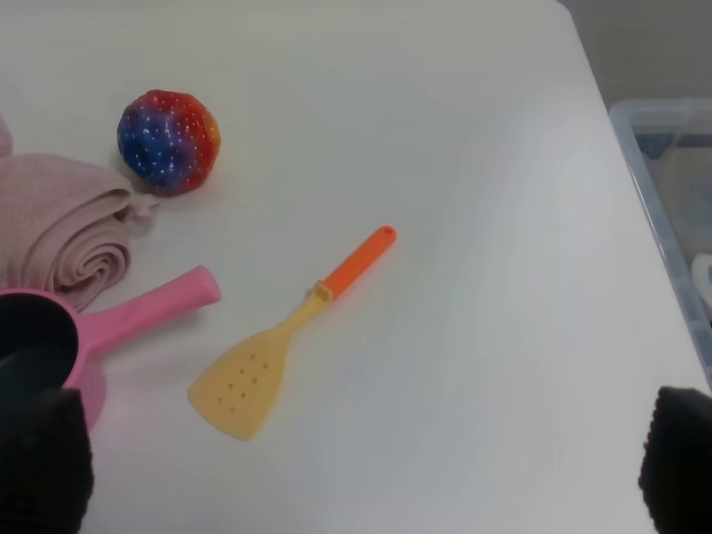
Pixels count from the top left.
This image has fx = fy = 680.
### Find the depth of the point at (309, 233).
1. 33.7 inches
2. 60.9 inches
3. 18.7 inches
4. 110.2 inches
3. 18.7 inches

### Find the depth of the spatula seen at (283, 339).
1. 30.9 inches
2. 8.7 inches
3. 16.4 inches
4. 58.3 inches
3. 16.4 inches

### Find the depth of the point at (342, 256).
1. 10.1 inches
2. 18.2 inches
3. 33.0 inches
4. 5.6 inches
2. 18.2 inches

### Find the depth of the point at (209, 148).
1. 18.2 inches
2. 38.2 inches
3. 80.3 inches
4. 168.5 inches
1. 18.2 inches

